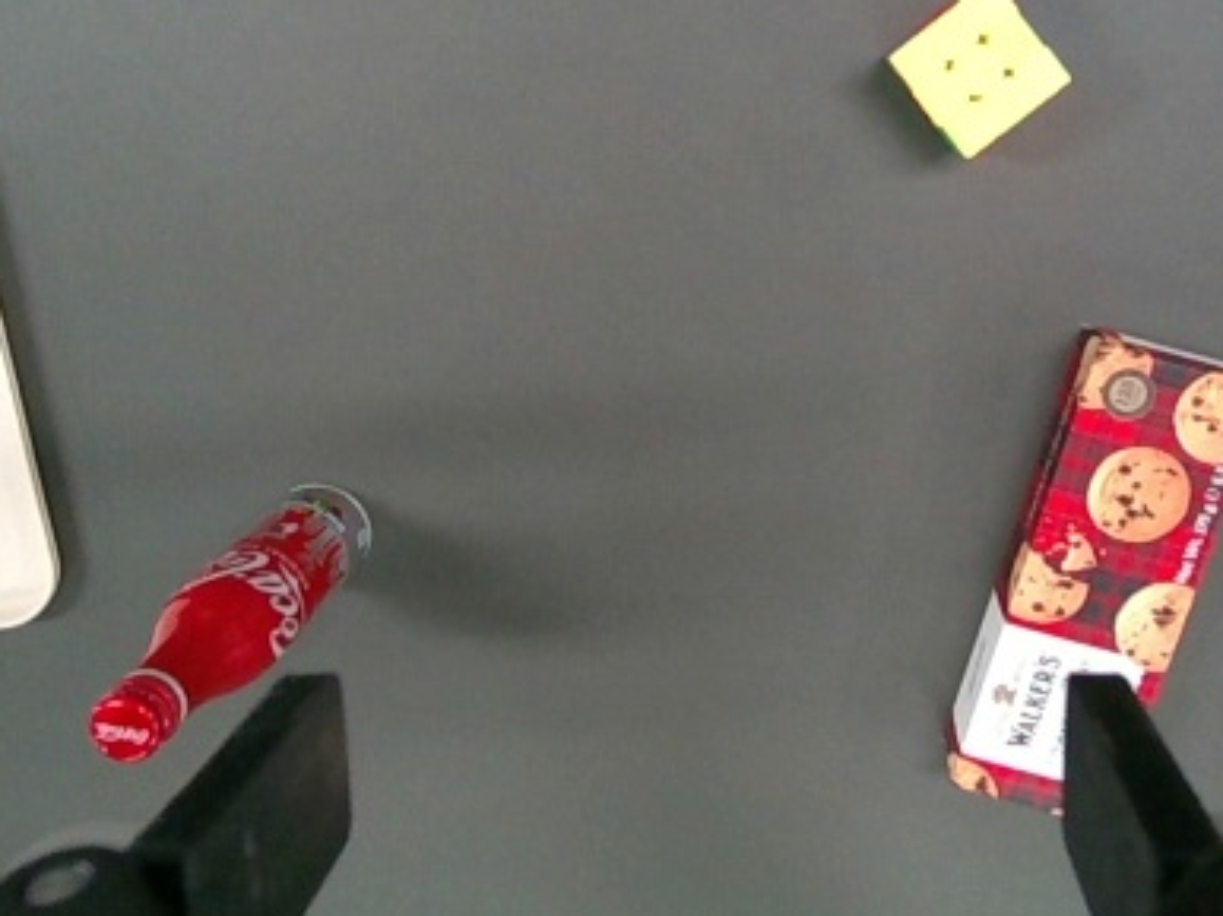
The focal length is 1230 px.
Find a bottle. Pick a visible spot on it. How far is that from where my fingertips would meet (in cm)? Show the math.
Where the fingertips would meet: at (692, 697), depth ≈ 15.5 cm
Bottle: at (236, 616), depth ≈ 51.5 cm
Ahead = object depth - fingertip depth = 51.5 - 15.5 = 36.0 cm
Right of the fingertips ≈ -21.6 cm
Down from the fingertips ≈ 9.1 cm
Straight-line distance = √(ahead² + right² + down²) = √(36.0² + (-21.6)² + 9.1²) = 43.0 cm
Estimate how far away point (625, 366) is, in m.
0.611
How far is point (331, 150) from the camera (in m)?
0.592
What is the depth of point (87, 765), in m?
0.663
